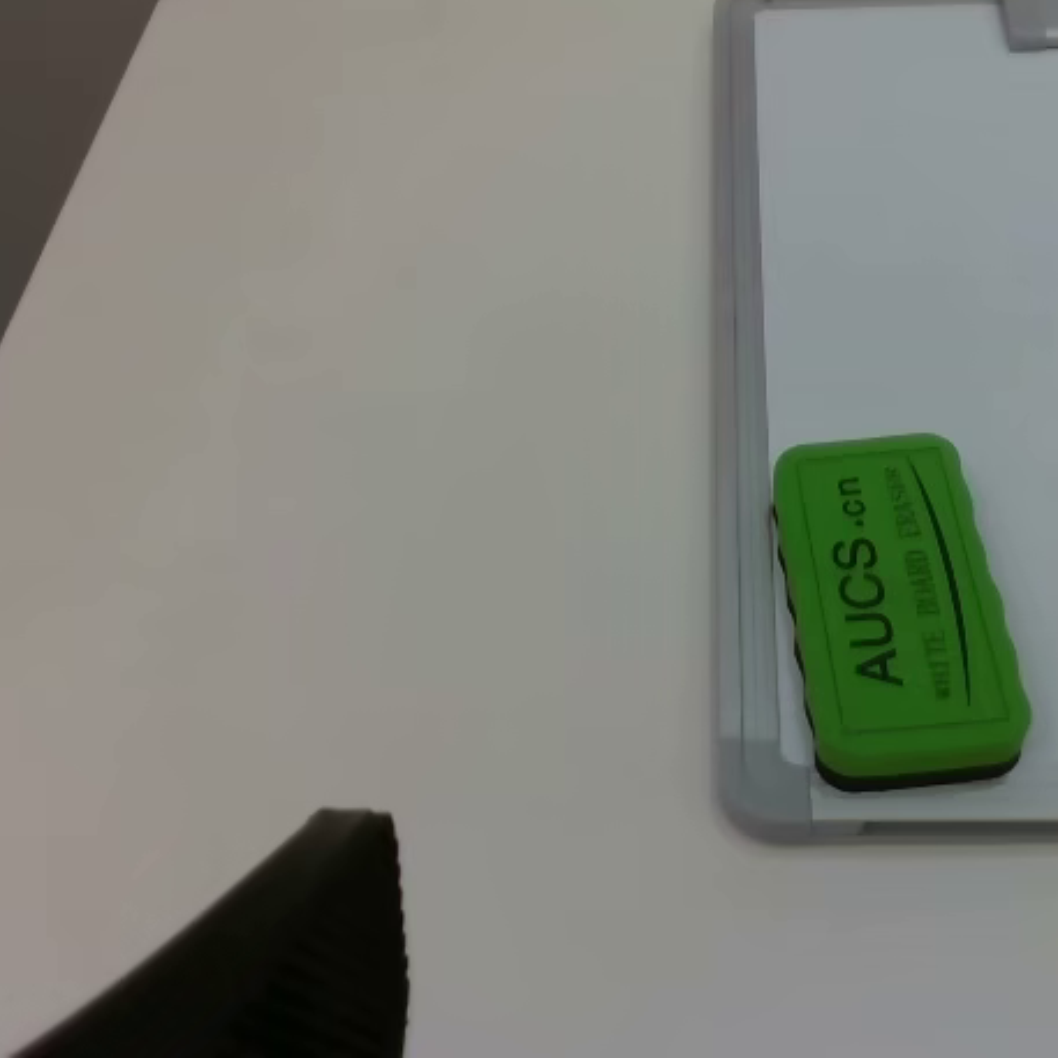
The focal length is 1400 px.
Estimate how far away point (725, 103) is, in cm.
57.8
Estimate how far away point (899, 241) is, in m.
0.525
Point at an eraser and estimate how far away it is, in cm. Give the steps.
Position in the image: (915, 700)
Edges: (795, 629), (998, 593)
Span in the image = √((998 − 795)² + (629 − 593)²) = 206 px
Actual span ≈ 5.8 cm
Depth = focal length × actual span / span in the image = 1400 × 5.8 / 206 = 39.4 cm
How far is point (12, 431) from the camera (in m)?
0.479
